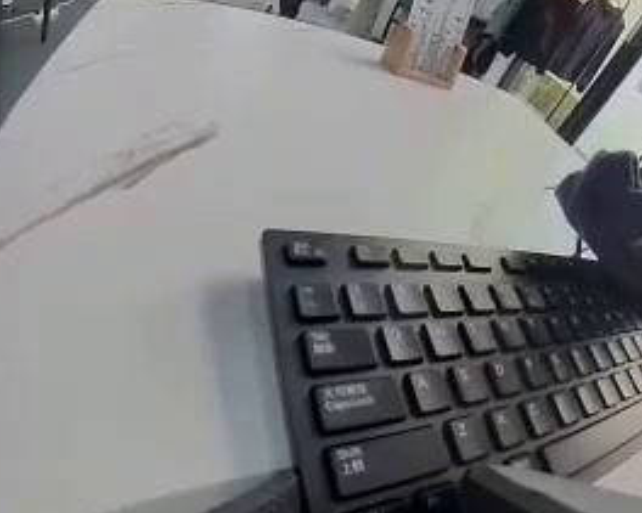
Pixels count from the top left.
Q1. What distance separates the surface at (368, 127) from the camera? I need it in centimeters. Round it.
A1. approximately 29 centimeters

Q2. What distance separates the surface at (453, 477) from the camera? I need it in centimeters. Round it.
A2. approximately 11 centimeters

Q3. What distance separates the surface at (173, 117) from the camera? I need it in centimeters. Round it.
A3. approximately 22 centimeters

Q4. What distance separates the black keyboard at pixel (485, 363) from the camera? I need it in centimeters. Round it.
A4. approximately 13 centimeters

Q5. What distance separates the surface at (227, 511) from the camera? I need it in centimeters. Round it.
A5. approximately 7 centimeters

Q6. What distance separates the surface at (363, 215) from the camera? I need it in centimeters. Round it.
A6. approximately 21 centimeters

